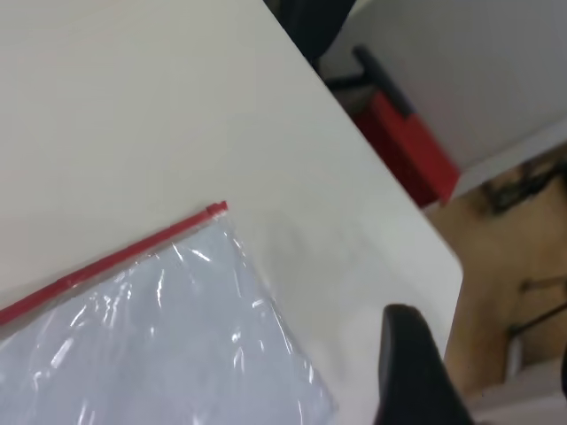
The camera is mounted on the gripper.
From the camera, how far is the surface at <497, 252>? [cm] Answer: approximately 290.5 cm
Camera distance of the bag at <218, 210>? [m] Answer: approximately 0.545 m
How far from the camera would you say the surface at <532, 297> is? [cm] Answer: approximately 293.6 cm
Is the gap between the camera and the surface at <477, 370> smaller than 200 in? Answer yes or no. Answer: yes
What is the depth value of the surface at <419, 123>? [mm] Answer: approximately 1573 mm
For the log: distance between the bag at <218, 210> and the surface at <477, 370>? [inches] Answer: approximately 76.2 in
